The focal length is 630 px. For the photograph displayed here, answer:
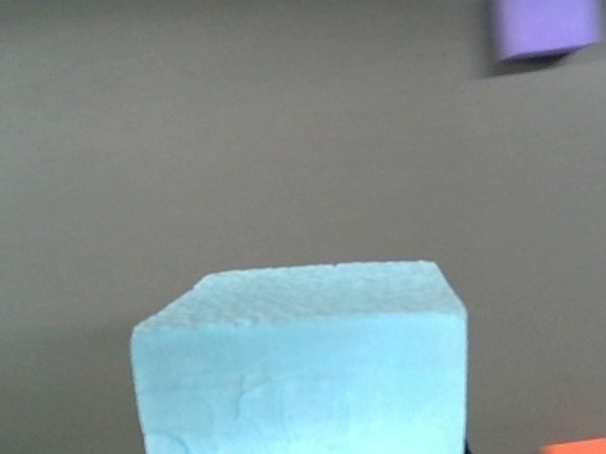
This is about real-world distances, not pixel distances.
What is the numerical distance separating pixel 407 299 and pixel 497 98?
445mm

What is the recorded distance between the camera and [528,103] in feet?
1.720

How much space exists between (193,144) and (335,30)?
0.161 meters

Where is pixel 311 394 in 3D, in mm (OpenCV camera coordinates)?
(2, 30, 115)

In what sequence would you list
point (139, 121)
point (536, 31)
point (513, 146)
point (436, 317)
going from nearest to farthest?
1. point (436, 317)
2. point (536, 31)
3. point (513, 146)
4. point (139, 121)

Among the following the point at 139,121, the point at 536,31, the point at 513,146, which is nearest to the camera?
the point at 536,31

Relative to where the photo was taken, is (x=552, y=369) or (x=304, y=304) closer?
(x=304, y=304)

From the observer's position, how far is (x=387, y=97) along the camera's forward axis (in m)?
0.541

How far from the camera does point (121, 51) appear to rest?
0.569m

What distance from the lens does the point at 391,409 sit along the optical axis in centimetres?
11.5

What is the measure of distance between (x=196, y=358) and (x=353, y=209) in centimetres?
45.4

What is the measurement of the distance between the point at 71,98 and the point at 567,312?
48.6 cm

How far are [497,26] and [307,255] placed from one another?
0.844 feet

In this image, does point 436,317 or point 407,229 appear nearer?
point 436,317

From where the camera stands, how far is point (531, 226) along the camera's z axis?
0.541 metres

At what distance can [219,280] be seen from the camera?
163 millimetres

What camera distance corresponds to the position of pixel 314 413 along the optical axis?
4.57 inches

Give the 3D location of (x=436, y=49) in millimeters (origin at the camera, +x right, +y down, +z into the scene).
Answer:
(114, -151, 528)

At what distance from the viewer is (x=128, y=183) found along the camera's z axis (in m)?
0.589

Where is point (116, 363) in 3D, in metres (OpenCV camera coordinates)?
(-0.177, 0.130, 0.621)

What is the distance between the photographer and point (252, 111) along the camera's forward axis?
22.09 inches

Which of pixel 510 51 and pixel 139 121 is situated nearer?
pixel 510 51

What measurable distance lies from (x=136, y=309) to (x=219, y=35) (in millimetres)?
264
